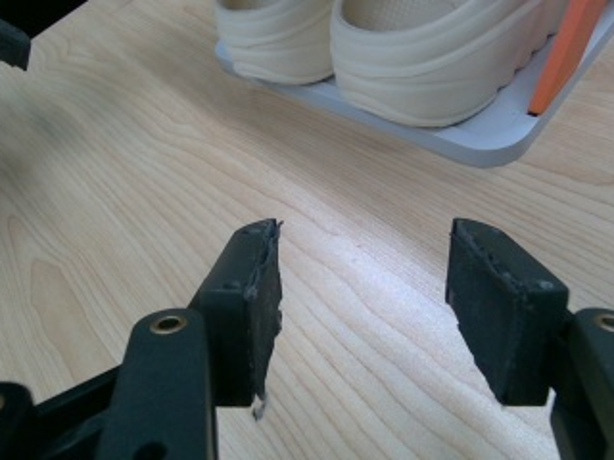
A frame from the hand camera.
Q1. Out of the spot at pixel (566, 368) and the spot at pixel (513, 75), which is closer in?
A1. spot at pixel (566, 368)

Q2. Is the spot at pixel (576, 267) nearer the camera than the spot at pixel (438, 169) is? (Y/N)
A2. Y

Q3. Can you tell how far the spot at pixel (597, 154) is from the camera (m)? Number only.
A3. 0.18

